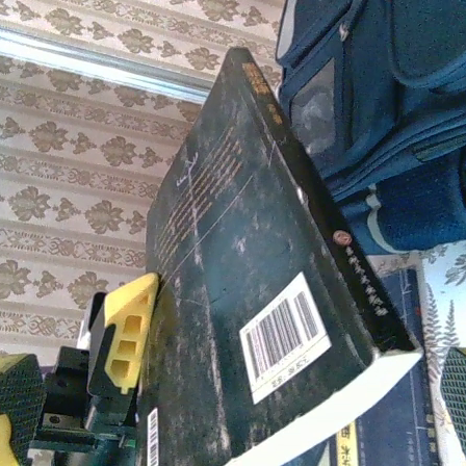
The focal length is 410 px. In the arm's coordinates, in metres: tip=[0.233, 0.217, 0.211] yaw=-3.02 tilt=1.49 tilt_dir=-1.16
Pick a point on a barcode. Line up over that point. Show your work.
Barcode: at (152, 440)
Going straight down, the gripper lands at: (356, 384)
Gap right in the image ≈ -0.120 m
Gap up in the image ≈ 0.024 m, after correcting for the viewing angle (in raw pixels, the point is below the landing spot)
Image right, in the arm's axes = (cos(yaw), sin(yaw)) = (cos(-3.02), sin(-3.02)) = (-0.993, -0.121)
Image up, in the arm's axes = (-sin(yaw), cos(yaw)) = (0.121, -0.993)
Move = gap right × image right + gap up × image up = -0.120 × (-0.993, -0.121) + 0.024 × (0.121, -0.993) = (0.122, -0.009) m
Target = tip + move = (0.233, 0.217) + (0.122, -0.009) = (0.355, 0.208) m
Length of the move = √(0.122² + (-0.009)²) = 0.122 m
Already lined up (within 0.02 m)? 0.122 ≥ 0.02, so no
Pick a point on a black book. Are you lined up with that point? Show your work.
Black book: at (277, 331)
Going straight down, the gripper lands at: (356, 384)
Gap right in the image ≈ -0.023 m
Gap up in the image ≈ 0.027 m
Image right, in the arm's axes = (cos(yaw), sin(yaw)) = (cos(-3.02), sin(-3.02)) = (-0.993, -0.121)
Image up, in the arm's axes = (-sin(yaw), cos(yaw)) = (0.121, -0.993)
Move = gap right × image right + gap up × image up = -0.023 × (-0.993, -0.121) + 0.027 × (0.121, -0.993) = (0.026, -0.024) m
Target = tip + move = (0.233, 0.217) + (0.026, -0.024) = (0.259, 0.193) m
Length of the move = √(0.026² + (-0.024)²) = 0.035 m
Lined up (within 0.02 m)? 0.035 ≥ 0.02, so no
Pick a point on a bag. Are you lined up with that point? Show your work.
Bag: at (457, 123)
Going straight down, the gripper lands at: (356, 384)
Gap right in the image ≈ 0.019 m
Gap up in the image ≈ 0.133 m
Image right, in the arm's axes = (cos(yaw), sin(yaw)) = (cos(-3.02), sin(-3.02)) = (-0.993, -0.121)
Image up, in the arm's axes = (-sin(yaw), cos(yaw)) = (0.121, -0.993)
Move = gap right × image right + gap up × image up = 0.019 × (-0.993, -0.121) + 0.133 × (0.121, -0.993) = (-0.003, -0.134) m
Target = tip + move = (0.233, 0.217) + (-0.003, -0.134) = (0.230, 0.083) m
Length of the move = √((-0.003)² + (-0.134)²) = 0.134 m
Lined up (within 0.02 m)? 0.134 ≥ 0.02, so no
